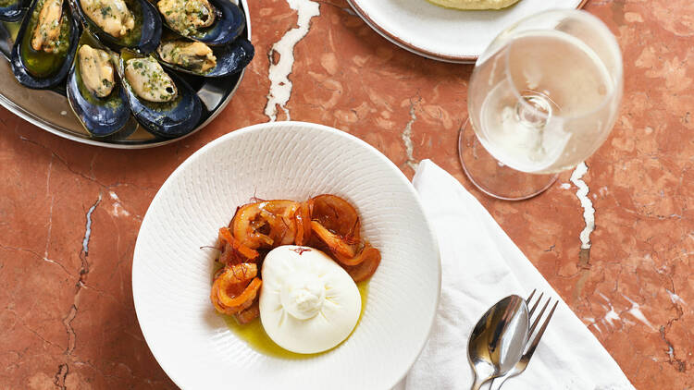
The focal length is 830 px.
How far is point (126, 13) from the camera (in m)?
0.552
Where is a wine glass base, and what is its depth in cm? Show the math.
Pixel: (497, 171)
Opposite edges: (458, 147), (536, 195)
Size in pixels = √((536 − 458)² + (195 − 147)²) = 92 px
True size ≈ 6.5 cm
Distance from the camera = focal length × true size ÷ size in pixels = 830 × 6.5 ÷ 92 = 58.6 cm
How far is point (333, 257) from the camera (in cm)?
55.4
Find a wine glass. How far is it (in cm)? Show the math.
Pixel: (539, 103)
Opposite edges: (484, 191), (595, 18)
Size in pixels = √((595 − 484)² + (191 − 18)²) = 206 px
True size ≈ 12.1 cm
Distance from the camera = focal length × true size ÷ size in pixels = 830 × 12.1 ÷ 206 = 48.8 cm
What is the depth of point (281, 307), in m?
0.529
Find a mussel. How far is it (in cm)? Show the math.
Pixel: (98, 90)
Opposite edges: (82, 33), (110, 134)
Size in pixels = √((110 − 82)² + (134 − 33)²) = 105 px
True size ≈ 7.0 cm
Distance from the camera = focal length × true size ÷ size in pixels = 830 × 7.0 ÷ 105 = 55.3 cm
